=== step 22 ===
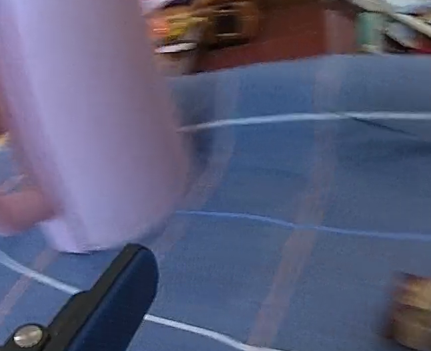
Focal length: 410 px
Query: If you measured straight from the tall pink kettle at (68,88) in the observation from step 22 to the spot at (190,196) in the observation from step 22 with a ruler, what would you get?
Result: 119 mm
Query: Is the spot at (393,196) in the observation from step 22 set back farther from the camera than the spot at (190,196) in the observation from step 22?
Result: No
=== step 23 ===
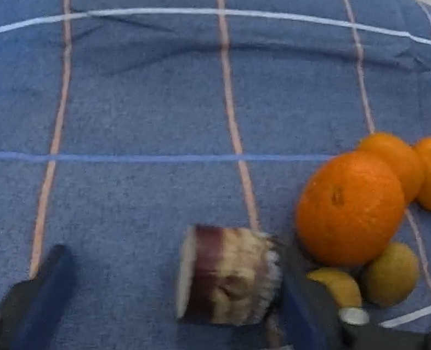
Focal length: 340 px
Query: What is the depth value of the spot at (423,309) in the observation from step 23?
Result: 126 mm
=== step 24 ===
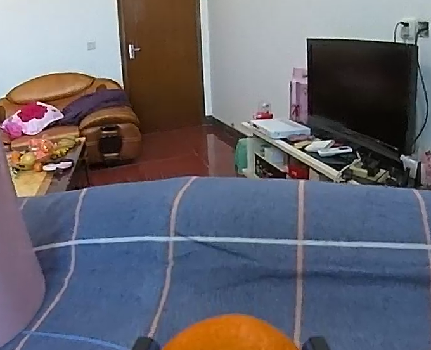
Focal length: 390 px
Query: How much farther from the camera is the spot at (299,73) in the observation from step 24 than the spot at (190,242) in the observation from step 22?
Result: 1940 mm
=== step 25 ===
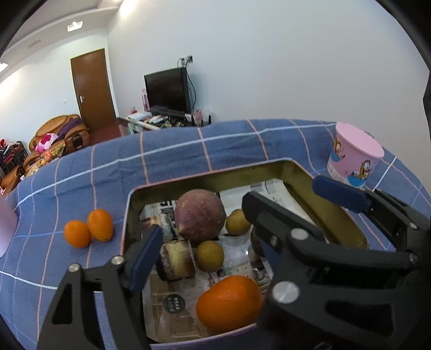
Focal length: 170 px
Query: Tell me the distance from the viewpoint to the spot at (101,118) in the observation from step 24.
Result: 3032 mm
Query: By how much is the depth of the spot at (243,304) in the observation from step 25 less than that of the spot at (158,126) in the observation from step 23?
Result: 85 mm
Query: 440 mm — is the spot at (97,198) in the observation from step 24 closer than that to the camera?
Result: Yes
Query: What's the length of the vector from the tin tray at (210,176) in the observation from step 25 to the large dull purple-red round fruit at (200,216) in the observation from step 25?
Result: 62 mm
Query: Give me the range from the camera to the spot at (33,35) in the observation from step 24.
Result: 3543 mm
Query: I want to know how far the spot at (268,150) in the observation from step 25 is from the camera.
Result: 243 mm
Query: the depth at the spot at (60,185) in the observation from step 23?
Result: 136 mm
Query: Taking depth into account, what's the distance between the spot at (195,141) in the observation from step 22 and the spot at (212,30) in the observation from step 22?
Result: 2856 mm
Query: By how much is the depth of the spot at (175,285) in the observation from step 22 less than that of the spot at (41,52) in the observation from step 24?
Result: 3388 mm
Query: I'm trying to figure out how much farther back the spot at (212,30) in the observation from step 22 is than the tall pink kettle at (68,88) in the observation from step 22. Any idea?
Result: 2768 mm
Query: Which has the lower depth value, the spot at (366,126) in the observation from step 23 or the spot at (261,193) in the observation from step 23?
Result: The spot at (261,193) in the observation from step 23
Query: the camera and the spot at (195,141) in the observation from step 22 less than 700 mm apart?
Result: Yes
